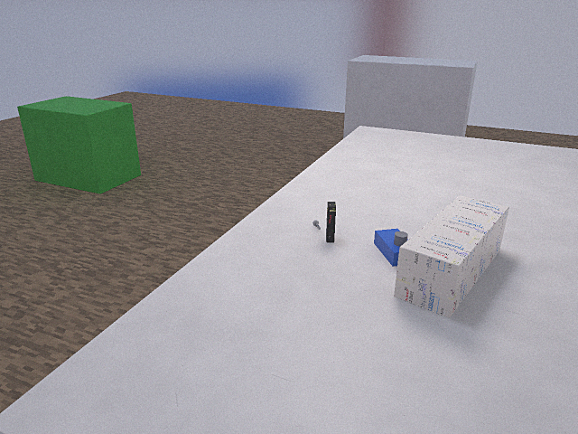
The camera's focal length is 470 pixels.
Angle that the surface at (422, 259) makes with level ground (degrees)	89°
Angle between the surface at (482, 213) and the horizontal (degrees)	0°
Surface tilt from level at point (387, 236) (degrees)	1°
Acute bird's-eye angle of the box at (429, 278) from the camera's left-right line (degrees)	52°
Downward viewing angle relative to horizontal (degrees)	25°
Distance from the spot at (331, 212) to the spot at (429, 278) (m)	0.184 metres
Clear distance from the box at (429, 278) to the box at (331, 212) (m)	0.128 metres
